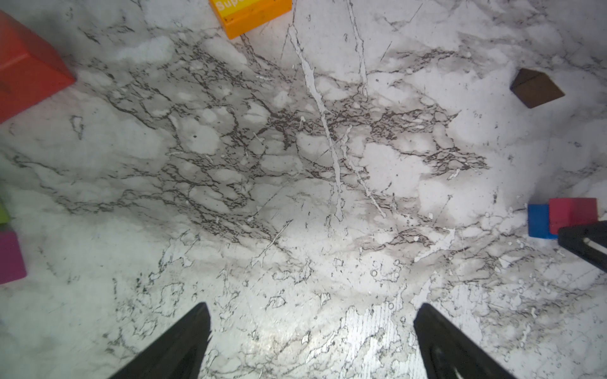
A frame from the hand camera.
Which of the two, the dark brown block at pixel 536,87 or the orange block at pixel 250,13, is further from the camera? The dark brown block
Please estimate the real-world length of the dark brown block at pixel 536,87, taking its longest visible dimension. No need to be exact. 4 cm
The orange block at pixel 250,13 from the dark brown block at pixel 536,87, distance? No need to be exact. 26 cm
